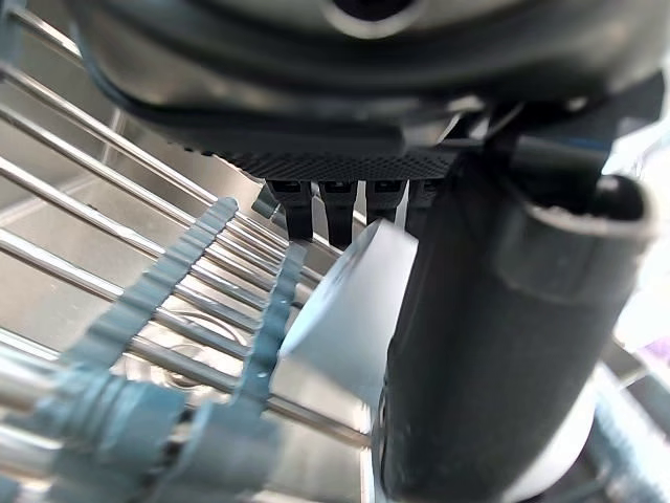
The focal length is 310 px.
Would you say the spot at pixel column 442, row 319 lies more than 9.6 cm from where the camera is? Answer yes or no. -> no
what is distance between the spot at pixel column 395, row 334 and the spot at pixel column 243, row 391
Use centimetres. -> 4
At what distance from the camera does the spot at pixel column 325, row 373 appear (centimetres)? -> 10
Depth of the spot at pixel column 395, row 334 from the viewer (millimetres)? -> 66
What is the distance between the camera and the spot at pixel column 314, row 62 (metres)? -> 0.04
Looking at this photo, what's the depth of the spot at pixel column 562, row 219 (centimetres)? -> 4
